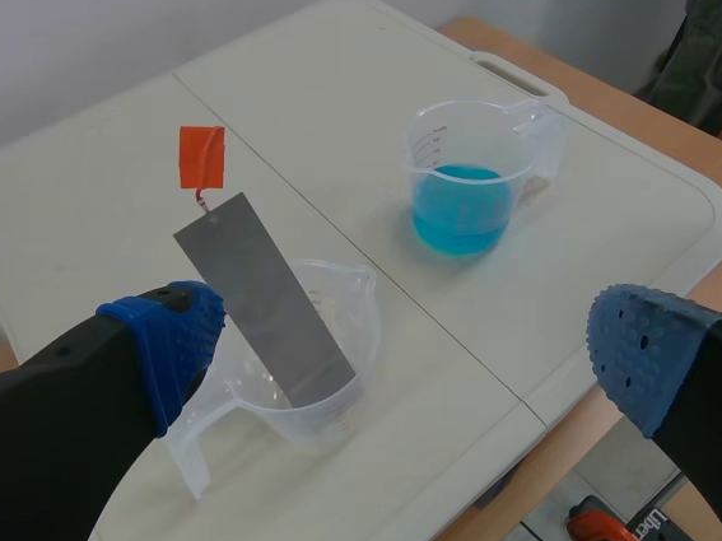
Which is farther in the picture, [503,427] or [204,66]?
[204,66]

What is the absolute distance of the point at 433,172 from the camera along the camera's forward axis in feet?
1.089

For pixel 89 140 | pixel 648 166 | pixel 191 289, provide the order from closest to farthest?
pixel 191 289
pixel 648 166
pixel 89 140

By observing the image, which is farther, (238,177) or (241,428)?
(238,177)

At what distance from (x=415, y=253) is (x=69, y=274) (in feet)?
0.928

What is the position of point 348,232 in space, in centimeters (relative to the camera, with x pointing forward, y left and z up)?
(41.6, 1.0, 3.1)

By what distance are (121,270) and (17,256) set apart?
9.8 cm

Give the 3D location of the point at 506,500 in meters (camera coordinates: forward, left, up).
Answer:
(0.484, -0.143, -0.228)

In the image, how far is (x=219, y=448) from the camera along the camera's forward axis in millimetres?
314

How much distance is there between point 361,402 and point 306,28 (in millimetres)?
480

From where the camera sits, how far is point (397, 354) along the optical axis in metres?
0.346

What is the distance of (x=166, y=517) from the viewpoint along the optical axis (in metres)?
0.290

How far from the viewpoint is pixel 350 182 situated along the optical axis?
452 millimetres

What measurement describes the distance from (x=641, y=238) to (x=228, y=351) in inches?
12.67

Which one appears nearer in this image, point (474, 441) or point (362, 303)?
point (362, 303)

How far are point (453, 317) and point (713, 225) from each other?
0.225m

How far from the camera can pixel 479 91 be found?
1.702ft

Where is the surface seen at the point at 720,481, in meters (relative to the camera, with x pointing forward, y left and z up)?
(0.080, -0.059, -0.035)

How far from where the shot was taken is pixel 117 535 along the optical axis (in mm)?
284

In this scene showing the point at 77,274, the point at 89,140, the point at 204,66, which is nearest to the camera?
the point at 77,274

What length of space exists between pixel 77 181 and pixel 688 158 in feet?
2.571

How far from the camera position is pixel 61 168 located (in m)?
0.488

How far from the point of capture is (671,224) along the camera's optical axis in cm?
39.8
